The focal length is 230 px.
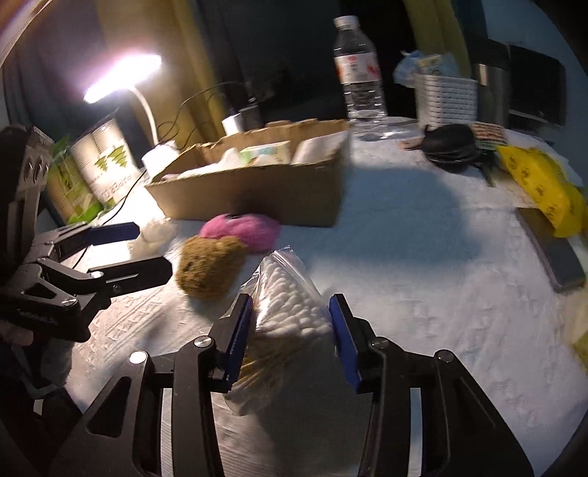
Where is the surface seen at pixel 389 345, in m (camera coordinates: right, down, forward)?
(0.036, 0.039, 0.071)

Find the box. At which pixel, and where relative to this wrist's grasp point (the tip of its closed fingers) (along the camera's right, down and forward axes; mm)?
[257,191], offset (-30, -79, 65)

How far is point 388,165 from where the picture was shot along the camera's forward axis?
0.26m

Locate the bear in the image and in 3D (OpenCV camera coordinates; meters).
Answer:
(210,268), at (-0.059, 0.021, 0.158)

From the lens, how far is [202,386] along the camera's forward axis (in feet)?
0.17

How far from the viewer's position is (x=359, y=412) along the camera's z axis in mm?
91

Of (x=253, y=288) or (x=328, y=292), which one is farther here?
(x=328, y=292)

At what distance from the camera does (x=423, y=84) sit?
0.26 m

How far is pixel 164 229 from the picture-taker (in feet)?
0.86

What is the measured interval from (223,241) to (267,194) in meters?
0.06

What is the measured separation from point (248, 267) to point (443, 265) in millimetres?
158

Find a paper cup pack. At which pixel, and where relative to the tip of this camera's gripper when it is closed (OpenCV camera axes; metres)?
(103, 165), offset (-0.450, -0.214, 0.254)

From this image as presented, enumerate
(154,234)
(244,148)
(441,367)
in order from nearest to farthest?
(441,367)
(154,234)
(244,148)

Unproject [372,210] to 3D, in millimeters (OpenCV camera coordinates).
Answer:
(79, -28, 207)

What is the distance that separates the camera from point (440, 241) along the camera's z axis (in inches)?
6.20

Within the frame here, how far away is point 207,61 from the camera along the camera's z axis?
0.47 metres

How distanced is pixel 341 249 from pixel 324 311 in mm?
79

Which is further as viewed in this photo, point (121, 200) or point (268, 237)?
point (121, 200)

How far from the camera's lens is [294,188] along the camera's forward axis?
18.0 cm

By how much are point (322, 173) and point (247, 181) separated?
0.218 feet
